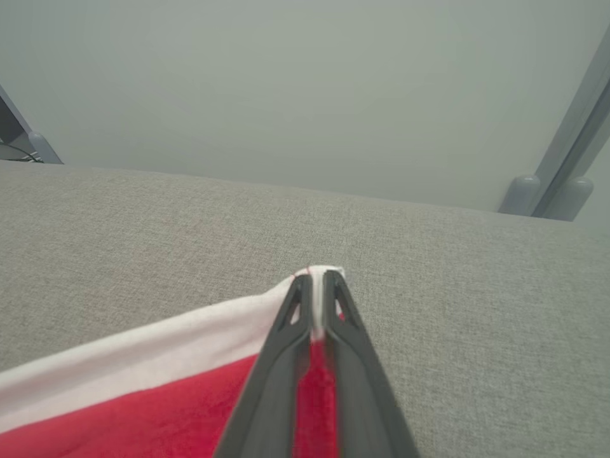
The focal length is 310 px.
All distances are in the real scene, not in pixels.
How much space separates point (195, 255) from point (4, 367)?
4.07 inches

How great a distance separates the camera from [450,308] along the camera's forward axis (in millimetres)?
151

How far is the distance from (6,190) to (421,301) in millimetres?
343

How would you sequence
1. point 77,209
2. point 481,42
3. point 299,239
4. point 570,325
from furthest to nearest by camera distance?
point 481,42 → point 77,209 → point 299,239 → point 570,325

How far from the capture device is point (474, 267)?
0.560 ft

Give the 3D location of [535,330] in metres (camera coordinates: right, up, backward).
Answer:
(0.108, -0.047, -0.139)

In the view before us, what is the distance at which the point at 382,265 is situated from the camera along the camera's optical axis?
176mm

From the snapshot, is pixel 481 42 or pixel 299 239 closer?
pixel 299 239

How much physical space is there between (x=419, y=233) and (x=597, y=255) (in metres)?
0.101

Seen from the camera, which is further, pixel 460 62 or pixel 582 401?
pixel 460 62

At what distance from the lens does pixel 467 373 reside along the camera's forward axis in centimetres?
12.7

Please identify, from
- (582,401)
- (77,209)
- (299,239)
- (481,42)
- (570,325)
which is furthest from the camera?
(481,42)

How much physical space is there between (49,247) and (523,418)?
0.276 metres

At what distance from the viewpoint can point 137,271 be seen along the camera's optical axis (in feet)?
0.600

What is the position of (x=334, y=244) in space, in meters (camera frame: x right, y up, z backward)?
(0.018, -0.010, -0.190)

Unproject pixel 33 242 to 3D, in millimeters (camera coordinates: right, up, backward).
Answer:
(-182, -9, -210)

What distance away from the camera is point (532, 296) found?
154mm

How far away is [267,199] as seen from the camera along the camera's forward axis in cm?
23.3

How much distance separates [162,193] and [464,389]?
0.236m

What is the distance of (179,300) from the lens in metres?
0.164

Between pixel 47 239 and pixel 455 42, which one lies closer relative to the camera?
pixel 47 239

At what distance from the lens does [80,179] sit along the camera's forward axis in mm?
276

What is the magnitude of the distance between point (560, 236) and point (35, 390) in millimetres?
294
